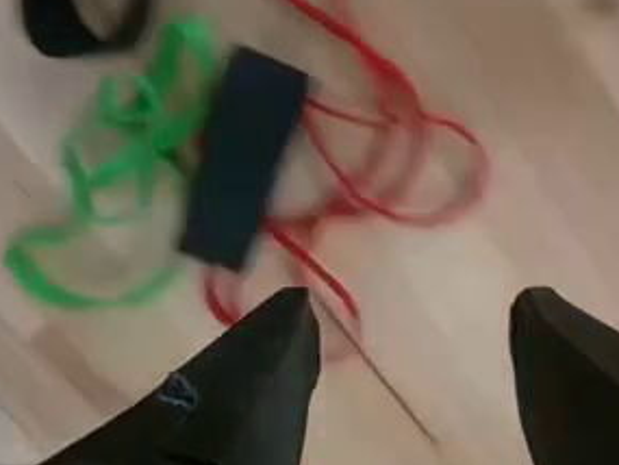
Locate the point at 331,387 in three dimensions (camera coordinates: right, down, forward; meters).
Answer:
(0.007, 0.046, 0.213)

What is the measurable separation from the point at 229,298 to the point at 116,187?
4.4 cm

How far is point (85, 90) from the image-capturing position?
187 mm

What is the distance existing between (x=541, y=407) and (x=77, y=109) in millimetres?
145

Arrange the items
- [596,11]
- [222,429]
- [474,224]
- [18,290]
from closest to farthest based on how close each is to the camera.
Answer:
[222,429] → [596,11] → [474,224] → [18,290]

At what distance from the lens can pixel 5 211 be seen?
8.14 inches

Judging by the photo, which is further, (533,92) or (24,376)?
(24,376)

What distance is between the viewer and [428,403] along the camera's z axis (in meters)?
0.209

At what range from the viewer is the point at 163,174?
0.631ft

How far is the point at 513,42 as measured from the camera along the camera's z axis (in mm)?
163

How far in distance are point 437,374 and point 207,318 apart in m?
0.069

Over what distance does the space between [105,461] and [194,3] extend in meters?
0.136

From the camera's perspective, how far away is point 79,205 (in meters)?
0.201

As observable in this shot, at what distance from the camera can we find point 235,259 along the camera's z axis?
18.2 cm

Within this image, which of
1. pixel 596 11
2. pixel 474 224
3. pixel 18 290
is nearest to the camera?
pixel 596 11

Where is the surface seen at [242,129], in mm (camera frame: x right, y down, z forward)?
(-15, -24, 165)

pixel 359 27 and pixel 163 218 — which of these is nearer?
pixel 359 27

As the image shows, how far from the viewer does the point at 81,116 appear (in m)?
0.190

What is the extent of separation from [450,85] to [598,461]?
11.2 cm

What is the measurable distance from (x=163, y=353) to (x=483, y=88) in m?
0.122

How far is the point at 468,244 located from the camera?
0.187 metres

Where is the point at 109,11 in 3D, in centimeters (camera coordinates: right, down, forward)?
(-5.0, -5.5, 17.7)
